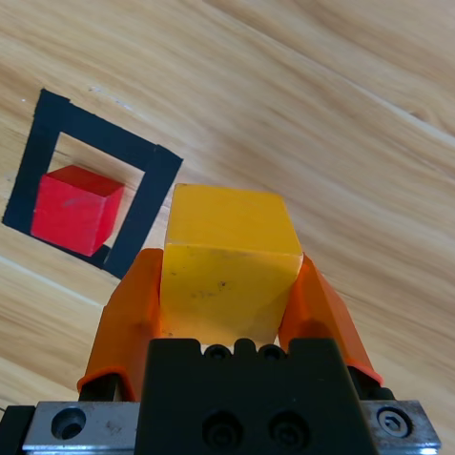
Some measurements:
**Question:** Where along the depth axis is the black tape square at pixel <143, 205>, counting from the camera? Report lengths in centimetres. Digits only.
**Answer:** 26.0

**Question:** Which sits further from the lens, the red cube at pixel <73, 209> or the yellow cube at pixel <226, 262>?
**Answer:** red cube

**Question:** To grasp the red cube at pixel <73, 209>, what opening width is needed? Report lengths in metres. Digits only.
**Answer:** 0.052

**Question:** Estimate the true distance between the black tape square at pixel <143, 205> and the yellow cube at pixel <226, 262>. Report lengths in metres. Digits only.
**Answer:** 0.151

